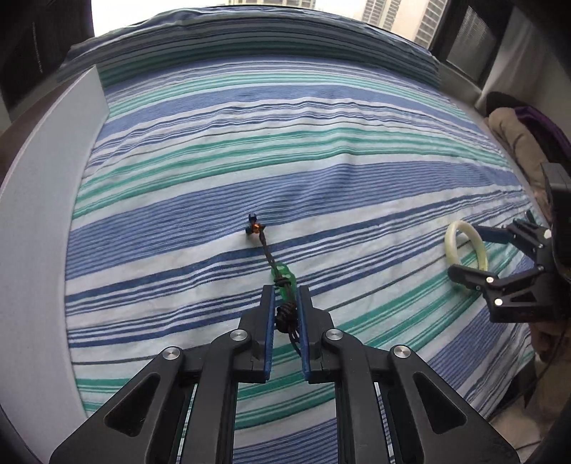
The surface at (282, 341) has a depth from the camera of 5.1 in.
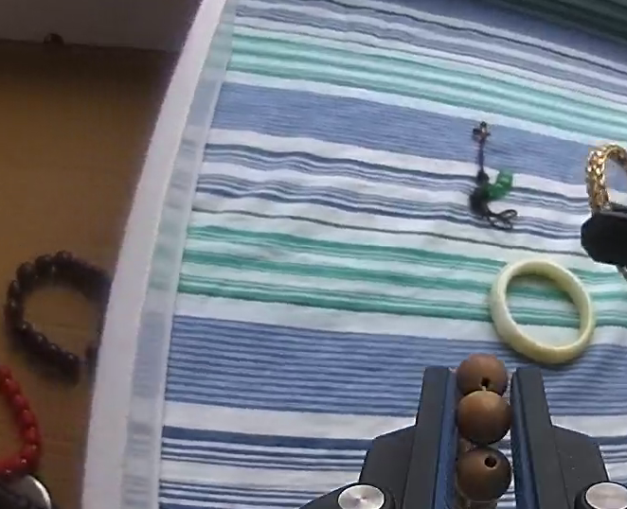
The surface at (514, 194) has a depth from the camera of 16.7 in.
